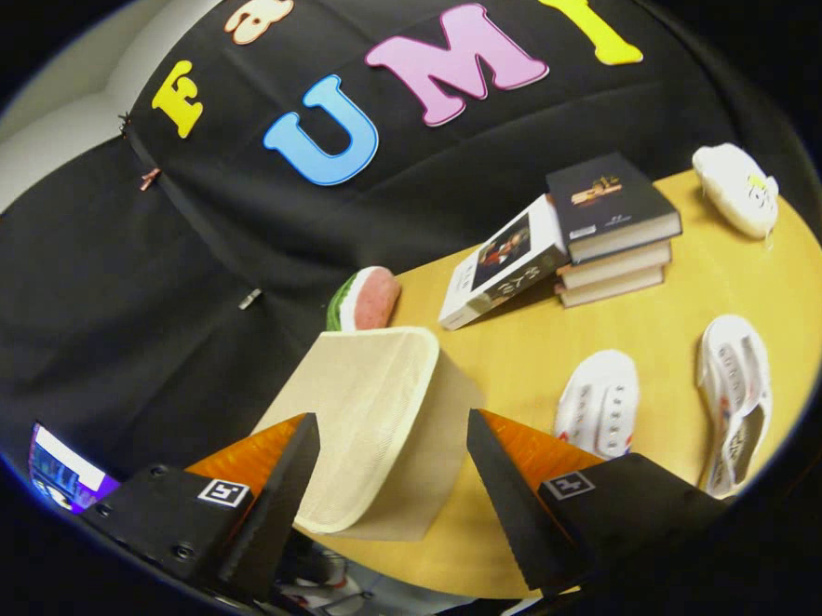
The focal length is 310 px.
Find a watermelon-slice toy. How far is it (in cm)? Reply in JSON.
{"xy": [365, 301], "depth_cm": 65.6}
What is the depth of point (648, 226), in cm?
27.5
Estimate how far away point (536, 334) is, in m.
0.42
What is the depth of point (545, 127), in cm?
55.1
